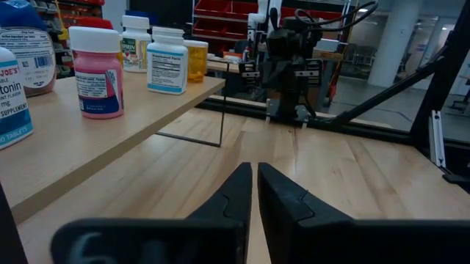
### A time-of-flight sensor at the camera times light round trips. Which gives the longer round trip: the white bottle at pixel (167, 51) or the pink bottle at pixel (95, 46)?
the white bottle

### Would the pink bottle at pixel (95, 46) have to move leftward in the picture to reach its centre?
no

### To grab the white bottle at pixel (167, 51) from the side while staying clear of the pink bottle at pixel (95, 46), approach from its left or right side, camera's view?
right

